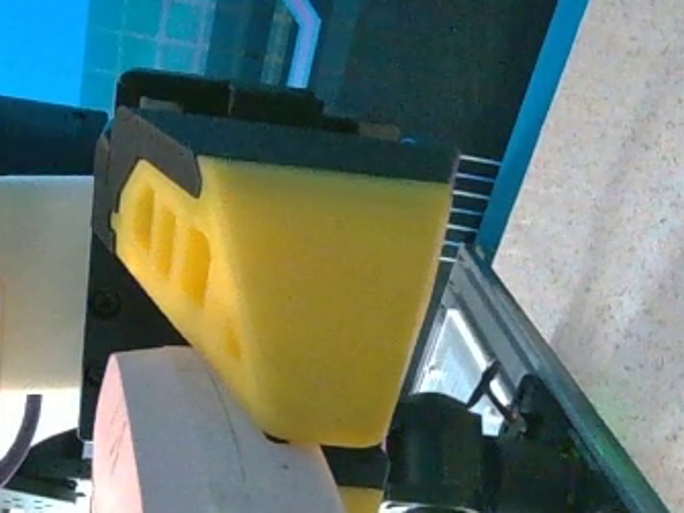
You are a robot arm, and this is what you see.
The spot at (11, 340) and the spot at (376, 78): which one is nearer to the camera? The spot at (11, 340).
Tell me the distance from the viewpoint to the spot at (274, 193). 9.7 cm.
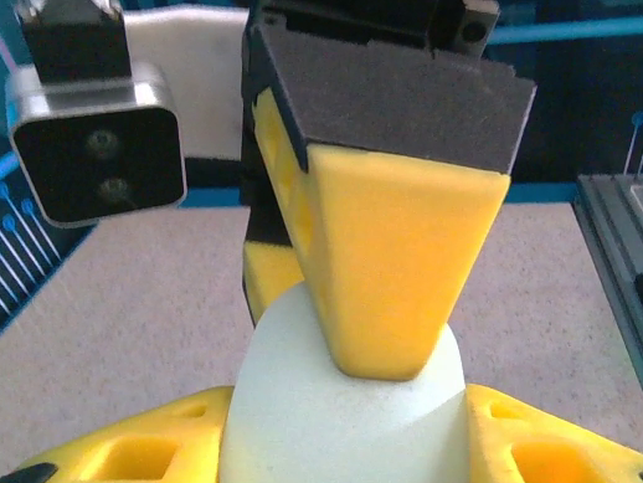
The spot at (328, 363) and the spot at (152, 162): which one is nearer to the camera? The spot at (328, 363).
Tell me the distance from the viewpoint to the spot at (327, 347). 8.2 cm.
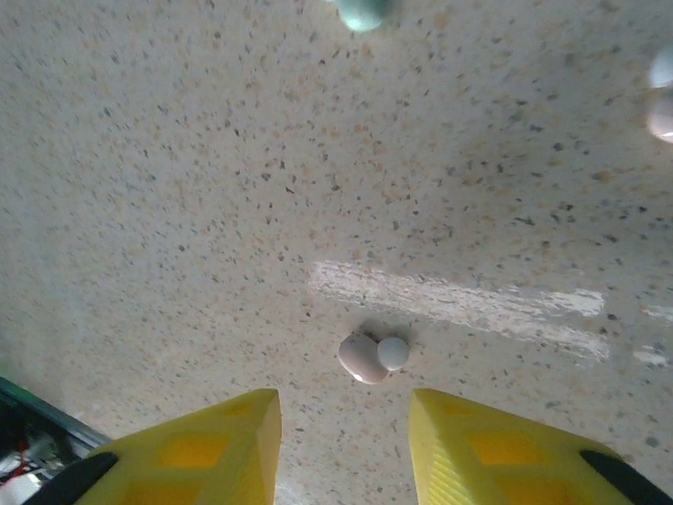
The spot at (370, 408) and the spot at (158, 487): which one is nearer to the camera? The spot at (158, 487).
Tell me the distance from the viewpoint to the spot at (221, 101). 16.2 cm.
